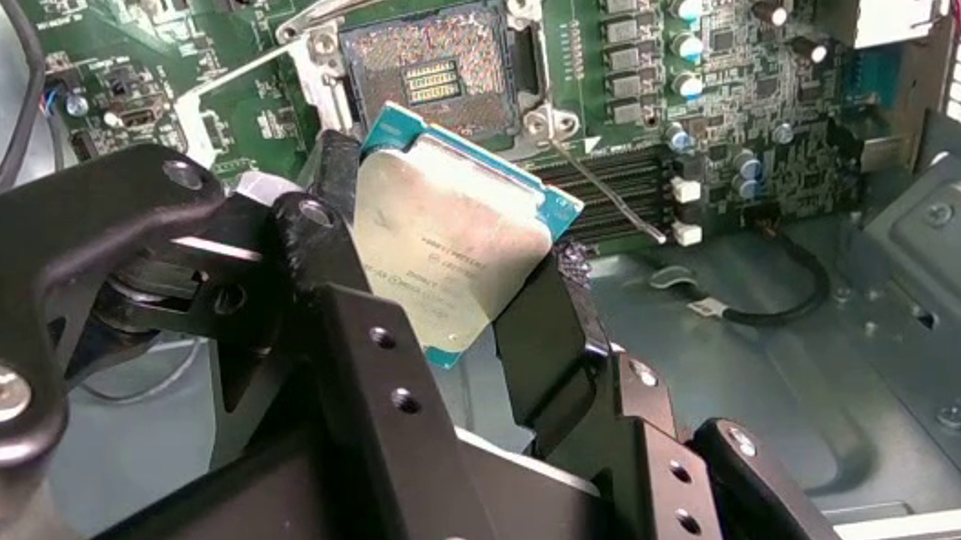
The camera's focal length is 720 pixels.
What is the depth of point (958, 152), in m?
0.231
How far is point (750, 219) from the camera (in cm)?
30.0
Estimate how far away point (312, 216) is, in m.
0.113
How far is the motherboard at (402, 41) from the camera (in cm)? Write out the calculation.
Physical size ≈ 29.6 cm
Opposite edges: (42, 41), (905, 41)
Size in pixels = 905 − 42 = 863 px
Distance from the camera = focal length × physical size / size in pixels = 720 × 29.6 / 863 = 24.7 cm
